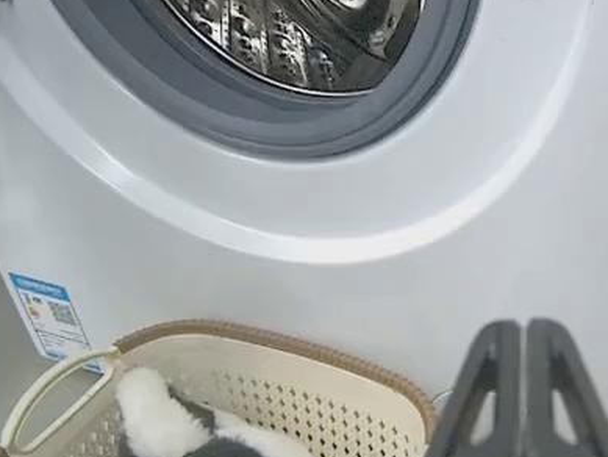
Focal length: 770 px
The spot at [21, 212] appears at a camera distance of 74.9 centimeters.
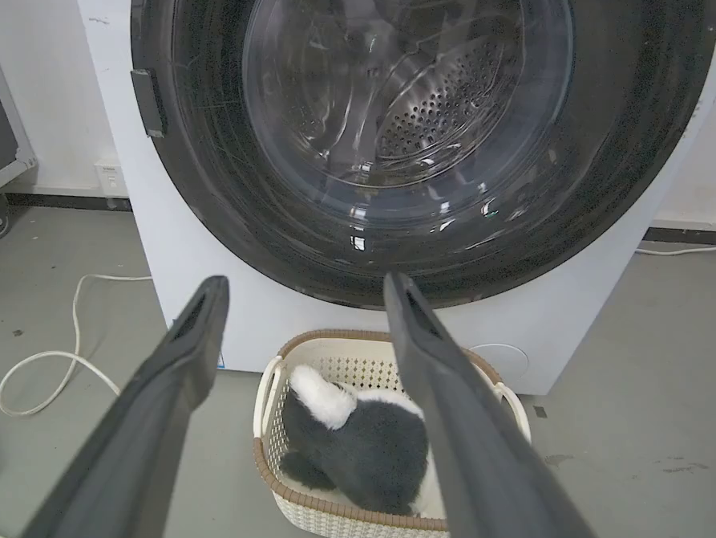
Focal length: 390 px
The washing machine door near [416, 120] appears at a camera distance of 43.6 centimeters.
